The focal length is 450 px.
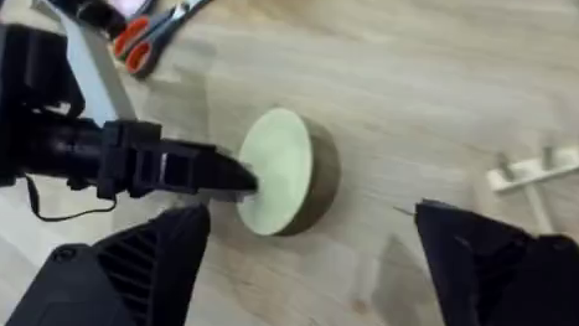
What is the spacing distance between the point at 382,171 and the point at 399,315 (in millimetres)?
117

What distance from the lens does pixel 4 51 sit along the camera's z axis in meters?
0.38

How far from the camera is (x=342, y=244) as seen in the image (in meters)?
0.38

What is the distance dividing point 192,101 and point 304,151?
0.19m

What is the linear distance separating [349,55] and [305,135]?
0.10 m

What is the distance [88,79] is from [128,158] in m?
0.08

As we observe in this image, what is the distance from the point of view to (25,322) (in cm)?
12.2

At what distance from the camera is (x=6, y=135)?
0.39 meters

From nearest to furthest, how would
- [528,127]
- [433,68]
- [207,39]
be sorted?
[528,127] < [433,68] < [207,39]

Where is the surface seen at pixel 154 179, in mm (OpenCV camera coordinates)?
(-112, 14, 383)

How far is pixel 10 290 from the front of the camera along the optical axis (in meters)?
0.60

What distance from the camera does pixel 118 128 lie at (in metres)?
0.38

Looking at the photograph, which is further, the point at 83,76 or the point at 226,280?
the point at 226,280

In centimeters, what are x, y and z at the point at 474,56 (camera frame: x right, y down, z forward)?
(15.0, -8.7, 36.6)

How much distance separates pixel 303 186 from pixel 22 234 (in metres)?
0.45

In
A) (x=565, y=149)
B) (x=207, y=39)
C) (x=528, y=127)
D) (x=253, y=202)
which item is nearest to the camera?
(x=565, y=149)

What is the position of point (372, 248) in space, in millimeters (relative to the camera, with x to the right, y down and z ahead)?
(68, 70, 365)

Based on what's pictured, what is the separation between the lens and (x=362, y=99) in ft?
1.34

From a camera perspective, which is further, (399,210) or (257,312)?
(257,312)

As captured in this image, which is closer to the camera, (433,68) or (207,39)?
(433,68)

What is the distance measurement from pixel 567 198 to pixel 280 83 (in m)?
0.27

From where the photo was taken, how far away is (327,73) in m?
0.43

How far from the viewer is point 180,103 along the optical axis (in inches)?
20.67
